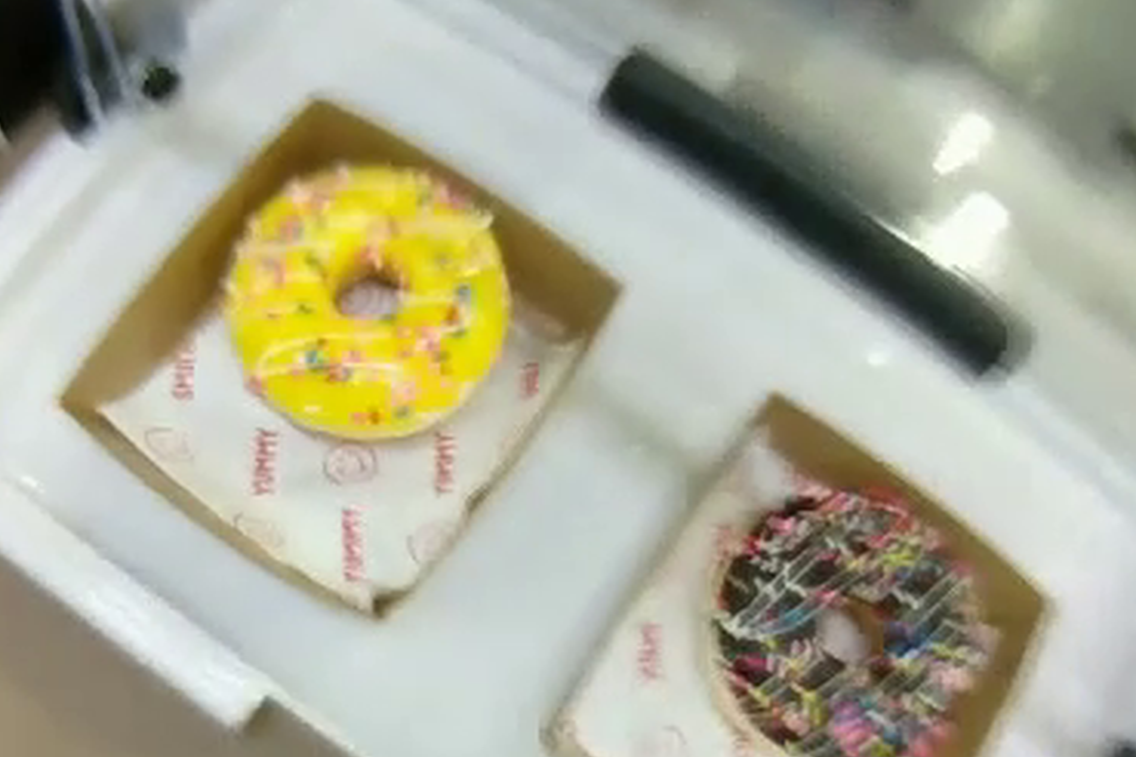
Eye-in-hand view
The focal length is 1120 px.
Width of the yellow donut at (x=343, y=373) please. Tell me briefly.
Side to side, the width of the yellow donut at (x=343, y=373) is about 9.2cm.
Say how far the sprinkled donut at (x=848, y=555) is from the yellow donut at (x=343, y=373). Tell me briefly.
The sprinkled donut at (x=848, y=555) and the yellow donut at (x=343, y=373) are 16.9cm apart.
